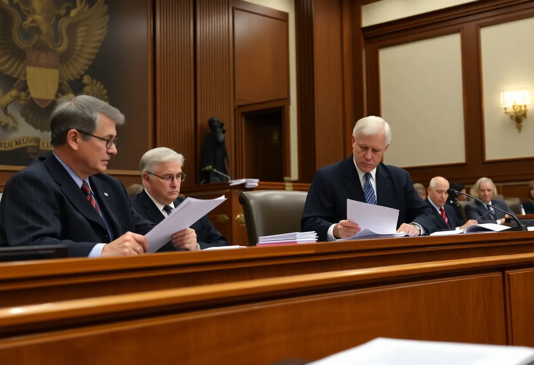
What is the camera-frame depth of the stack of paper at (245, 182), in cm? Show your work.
Edges: (228, 181), (259, 181)
Real size across the view ~ 31.4 cm
Apparent size = 259 - 228 = 31 px
Focal length ~ 610 px
Depth = focal length * real size / apparent size = 610 * 31.4 / 31 = 617.9 cm
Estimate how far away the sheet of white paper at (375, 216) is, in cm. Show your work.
Edges: (346, 213), (397, 223)
Real size across the view ~ 18.9 cm
Apparent size = sqrt((397 - 346)**2 + (223 - 213)**2) = 52 px
Depth = focal length * real size / apparent size = 610 * 18.9 / 52 = 221.7 cm
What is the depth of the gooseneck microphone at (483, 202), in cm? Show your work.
Edges: (452, 188), (524, 230)
Real size across the view ~ 35.2 cm
Apparent size = sqrt((524 - 452)**2 + (230 - 188)**2) = 83 px
Depth = focal length * real size / apparent size = 610 * 35.2 / 83 = 258.7 cm
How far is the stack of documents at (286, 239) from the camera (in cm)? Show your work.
Edges: (257, 240), (317, 236)
Real size across the view ~ 20.2 cm
Apparent size = sqrt((317 - 257)**2 + (240 - 236)**2) = 60 px
Depth = focal length * real size / apparent size = 610 * 20.2 / 60 = 205.4 cm
